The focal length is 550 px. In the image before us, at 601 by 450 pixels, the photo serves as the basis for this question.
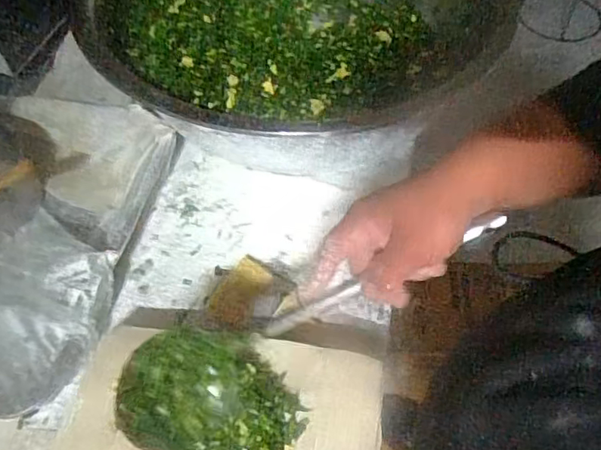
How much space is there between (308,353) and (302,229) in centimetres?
19.6

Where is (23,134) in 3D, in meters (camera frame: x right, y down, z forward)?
(-0.362, -0.120, 0.767)

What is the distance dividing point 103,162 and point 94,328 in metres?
0.263

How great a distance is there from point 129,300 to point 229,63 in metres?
0.321

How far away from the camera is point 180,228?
27.92 inches

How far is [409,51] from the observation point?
2.537 ft

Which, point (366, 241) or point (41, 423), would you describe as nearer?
point (366, 241)

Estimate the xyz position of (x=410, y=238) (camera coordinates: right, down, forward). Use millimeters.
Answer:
(83, 10, 407)

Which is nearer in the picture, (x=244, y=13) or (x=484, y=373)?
(x=484, y=373)

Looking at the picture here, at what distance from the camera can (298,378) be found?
0.524m

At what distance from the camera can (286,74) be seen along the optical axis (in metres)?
0.737

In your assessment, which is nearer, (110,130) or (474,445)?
(474,445)

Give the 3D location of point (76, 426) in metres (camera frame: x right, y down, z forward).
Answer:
(-0.197, 0.180, 0.520)

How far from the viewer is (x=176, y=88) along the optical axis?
687 mm

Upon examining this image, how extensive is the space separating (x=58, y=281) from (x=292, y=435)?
0.295m

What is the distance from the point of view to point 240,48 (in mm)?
739

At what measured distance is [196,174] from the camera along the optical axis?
2.459 ft

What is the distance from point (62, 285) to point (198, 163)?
0.785 feet

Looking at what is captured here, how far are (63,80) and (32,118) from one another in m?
0.251

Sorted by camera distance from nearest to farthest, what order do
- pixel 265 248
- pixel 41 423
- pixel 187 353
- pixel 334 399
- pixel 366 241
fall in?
pixel 366 241 → pixel 187 353 → pixel 334 399 → pixel 41 423 → pixel 265 248

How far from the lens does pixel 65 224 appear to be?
70.6 cm

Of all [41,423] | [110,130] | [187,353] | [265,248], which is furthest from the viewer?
[110,130]

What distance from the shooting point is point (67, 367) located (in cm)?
57.6
